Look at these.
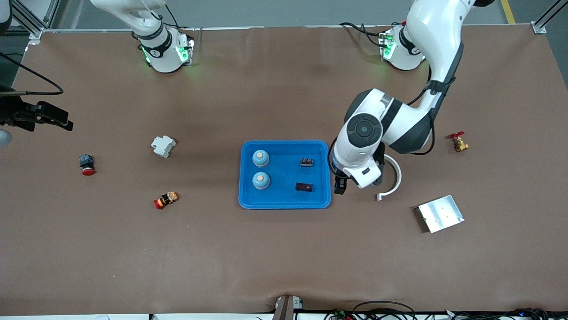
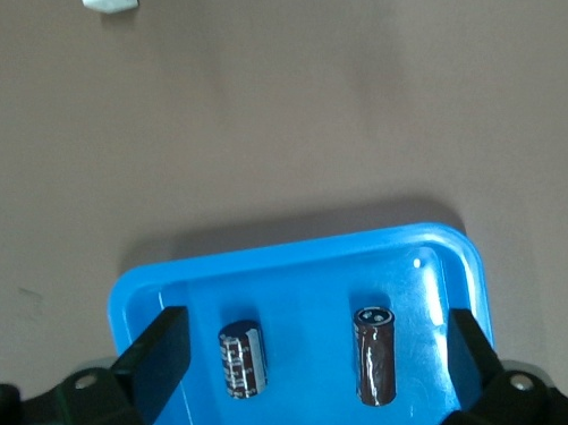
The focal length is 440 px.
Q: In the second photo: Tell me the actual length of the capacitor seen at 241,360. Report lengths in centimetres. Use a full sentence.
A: Lengthwise, the capacitor seen at 241,360 comes in at around 5.4 centimeters.
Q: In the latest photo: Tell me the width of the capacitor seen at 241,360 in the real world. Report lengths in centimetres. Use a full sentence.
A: To grasp the capacitor seen at 241,360, the gripper must open about 2.8 centimeters.
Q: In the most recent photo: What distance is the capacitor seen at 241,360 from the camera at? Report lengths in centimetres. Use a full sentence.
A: The z-distance from the camera to the capacitor seen at 241,360 is 30.8 centimeters.
